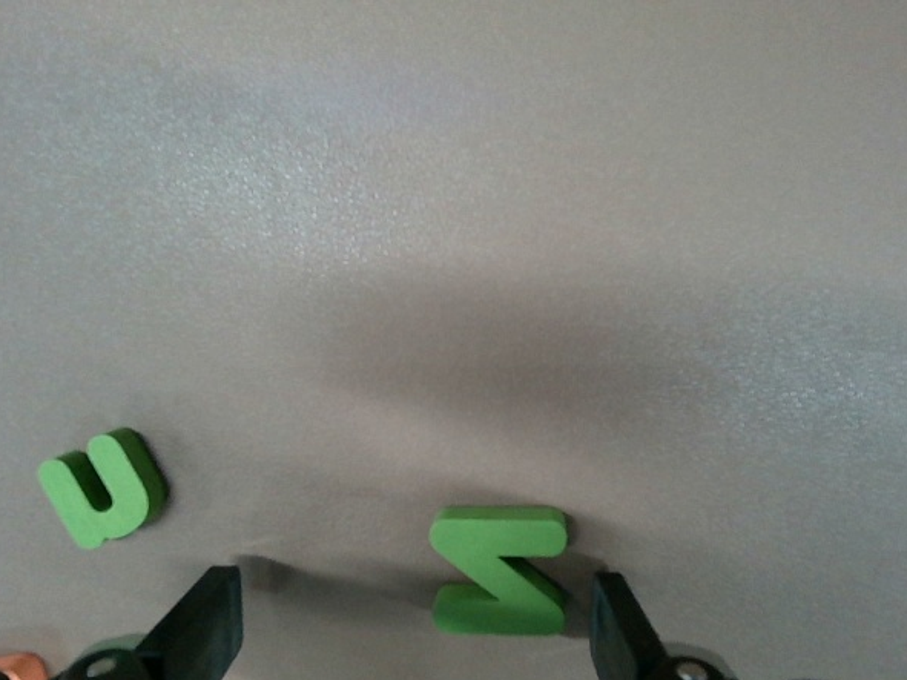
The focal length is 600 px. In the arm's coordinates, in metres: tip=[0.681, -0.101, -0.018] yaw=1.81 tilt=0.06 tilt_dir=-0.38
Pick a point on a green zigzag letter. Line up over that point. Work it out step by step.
Green zigzag letter: at (513, 599)
Going straight down, the gripper lands at: (417, 599)
Offset right in the image ~ 0.025 m
Offset up in the image ~ 0.011 m
Image right, in the arm's axes = (cos(yaw), sin(yaw)) = (cos(1.81), sin(1.81)) = (-0.237, 0.972)
Image up, in the arm's axes = (-sin(yaw), cos(yaw)) = (-0.972, -0.237)
Move = offset right * image right + offset up * image up = 0.025 * (-0.237, 0.972) + 0.011 * (-0.972, -0.237) = (-0.017, 0.022) m
Goal = tip + move = (0.681, -0.101) + (-0.017, 0.022) = (0.664, -0.079) m
Distance to move = sqrt((-0.017)**2 + 0.022**2) = 0.028 m
Lined up already (within 0.02 m)? 0.028 >= 0.02, so no
